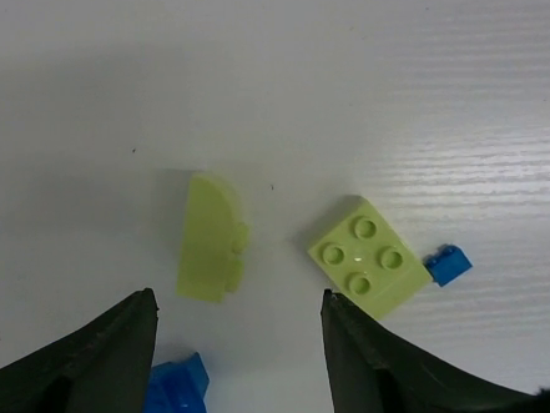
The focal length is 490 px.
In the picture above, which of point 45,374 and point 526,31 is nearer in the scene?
point 45,374

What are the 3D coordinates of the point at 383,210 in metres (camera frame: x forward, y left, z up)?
(0.211, -0.046, -0.002)

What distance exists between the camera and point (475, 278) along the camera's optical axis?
8.36 inches

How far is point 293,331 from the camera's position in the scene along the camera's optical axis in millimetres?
218

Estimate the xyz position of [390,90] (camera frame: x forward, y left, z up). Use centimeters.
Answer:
(20.6, -4.8, 4.7)

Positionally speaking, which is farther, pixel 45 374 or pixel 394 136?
pixel 394 136

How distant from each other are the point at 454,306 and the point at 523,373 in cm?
4.5

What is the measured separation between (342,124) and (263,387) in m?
0.12

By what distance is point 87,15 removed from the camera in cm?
20.8

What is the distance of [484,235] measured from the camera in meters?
0.21

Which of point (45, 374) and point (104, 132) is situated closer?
point (45, 374)

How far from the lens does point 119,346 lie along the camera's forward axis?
10.8 centimetres

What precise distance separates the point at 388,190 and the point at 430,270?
0.04 metres

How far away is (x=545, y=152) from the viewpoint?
0.21 meters

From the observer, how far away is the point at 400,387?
7.3 centimetres

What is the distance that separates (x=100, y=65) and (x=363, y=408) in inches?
7.08

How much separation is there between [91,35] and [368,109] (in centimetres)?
12.1

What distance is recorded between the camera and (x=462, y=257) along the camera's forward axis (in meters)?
0.21

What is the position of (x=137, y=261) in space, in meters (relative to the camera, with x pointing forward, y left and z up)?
(0.218, 0.062, -0.025)

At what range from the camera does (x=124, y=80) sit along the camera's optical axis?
21.0 centimetres

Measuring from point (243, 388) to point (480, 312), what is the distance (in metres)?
0.11
